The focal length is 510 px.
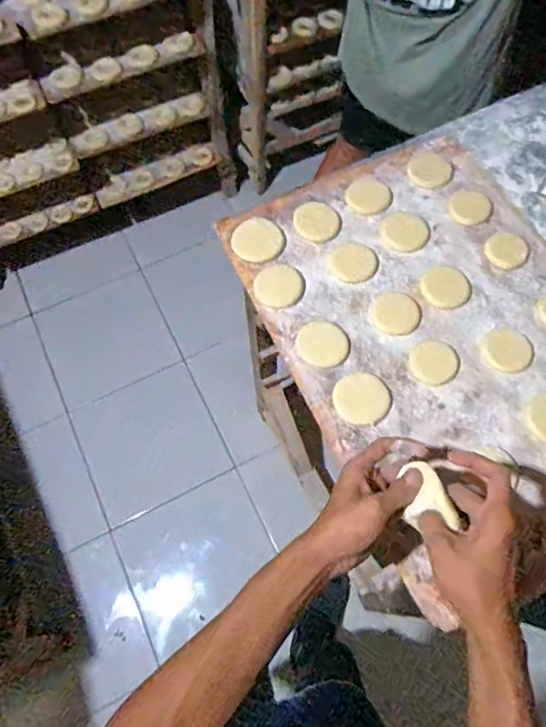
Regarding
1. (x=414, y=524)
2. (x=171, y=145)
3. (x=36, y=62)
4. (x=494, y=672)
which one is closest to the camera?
(x=494, y=672)

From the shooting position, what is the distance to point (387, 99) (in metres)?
1.060

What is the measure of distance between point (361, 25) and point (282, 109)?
662mm

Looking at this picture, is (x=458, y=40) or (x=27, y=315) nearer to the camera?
(x=458, y=40)

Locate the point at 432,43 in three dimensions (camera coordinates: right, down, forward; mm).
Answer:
(290, -581, 924)

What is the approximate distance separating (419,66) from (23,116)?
954mm

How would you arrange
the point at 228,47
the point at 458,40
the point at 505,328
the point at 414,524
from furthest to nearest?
the point at 228,47
the point at 458,40
the point at 505,328
the point at 414,524

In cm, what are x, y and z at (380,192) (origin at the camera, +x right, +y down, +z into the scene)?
(16.0, -25.3, 75.4)

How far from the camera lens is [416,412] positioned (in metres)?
0.626

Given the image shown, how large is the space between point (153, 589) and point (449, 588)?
4.507 feet

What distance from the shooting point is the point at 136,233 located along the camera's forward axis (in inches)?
68.42

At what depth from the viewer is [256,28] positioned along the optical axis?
53.97 inches

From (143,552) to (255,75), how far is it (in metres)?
1.443

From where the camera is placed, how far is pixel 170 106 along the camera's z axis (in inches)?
57.58

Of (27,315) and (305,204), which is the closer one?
(305,204)

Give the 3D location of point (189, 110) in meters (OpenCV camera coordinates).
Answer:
(-0.245, -0.743, 1.491)

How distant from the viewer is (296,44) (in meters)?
1.461

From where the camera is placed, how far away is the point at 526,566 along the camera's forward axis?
557 millimetres

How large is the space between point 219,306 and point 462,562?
1443mm

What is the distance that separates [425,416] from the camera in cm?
62.4

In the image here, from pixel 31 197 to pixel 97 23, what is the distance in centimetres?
49.5

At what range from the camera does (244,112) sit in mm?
1578

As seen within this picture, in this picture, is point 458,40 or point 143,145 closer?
point 458,40
